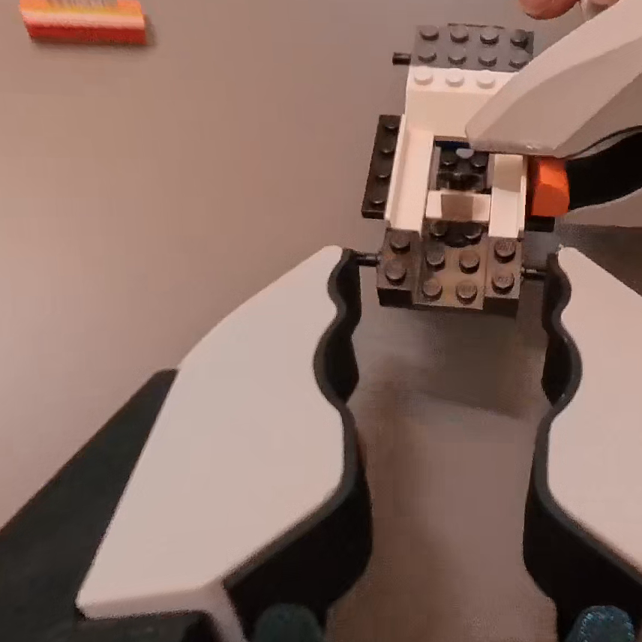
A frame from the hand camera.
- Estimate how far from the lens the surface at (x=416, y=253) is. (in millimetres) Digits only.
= 136
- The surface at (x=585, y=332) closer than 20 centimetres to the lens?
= yes
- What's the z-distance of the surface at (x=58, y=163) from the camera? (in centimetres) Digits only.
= 19.6
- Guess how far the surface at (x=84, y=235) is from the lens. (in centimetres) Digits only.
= 19.1
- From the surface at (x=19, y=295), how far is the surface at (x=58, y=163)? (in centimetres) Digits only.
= 4.1
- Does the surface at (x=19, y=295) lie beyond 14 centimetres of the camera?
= yes
